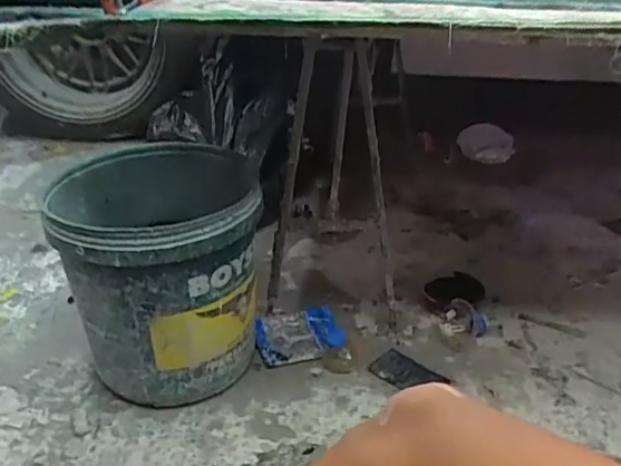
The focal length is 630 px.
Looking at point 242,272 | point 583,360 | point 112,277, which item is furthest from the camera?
point 583,360

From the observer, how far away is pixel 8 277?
1.332 m

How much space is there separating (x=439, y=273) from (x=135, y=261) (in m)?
0.726

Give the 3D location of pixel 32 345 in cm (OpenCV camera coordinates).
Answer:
(-50.1, 20.2, 113.4)

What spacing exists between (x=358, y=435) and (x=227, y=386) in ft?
1.785

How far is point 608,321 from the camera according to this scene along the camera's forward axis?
1.120 meters

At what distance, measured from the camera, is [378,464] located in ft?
1.473

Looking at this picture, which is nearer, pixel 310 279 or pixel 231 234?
pixel 231 234

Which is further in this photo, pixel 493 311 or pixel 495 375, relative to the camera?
pixel 493 311

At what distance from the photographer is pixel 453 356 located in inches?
41.71

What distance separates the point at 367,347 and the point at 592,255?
575 mm

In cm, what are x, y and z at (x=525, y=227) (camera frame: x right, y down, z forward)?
(47.6, -1.1, 138.9)

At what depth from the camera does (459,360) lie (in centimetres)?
105.1

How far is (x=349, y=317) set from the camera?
3.826 feet

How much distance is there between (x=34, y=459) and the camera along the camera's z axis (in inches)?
34.72

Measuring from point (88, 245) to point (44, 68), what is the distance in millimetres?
1590

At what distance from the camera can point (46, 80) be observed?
84.22 inches

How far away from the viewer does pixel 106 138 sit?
2140 mm

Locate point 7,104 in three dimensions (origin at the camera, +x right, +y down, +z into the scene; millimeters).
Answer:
(-1020, -433, 2112)

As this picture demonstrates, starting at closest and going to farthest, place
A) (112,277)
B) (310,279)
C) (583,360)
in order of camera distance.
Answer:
(112,277)
(583,360)
(310,279)

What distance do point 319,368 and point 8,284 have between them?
70.8 cm

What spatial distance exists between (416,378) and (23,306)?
76.9 centimetres

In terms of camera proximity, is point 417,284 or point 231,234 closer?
point 231,234
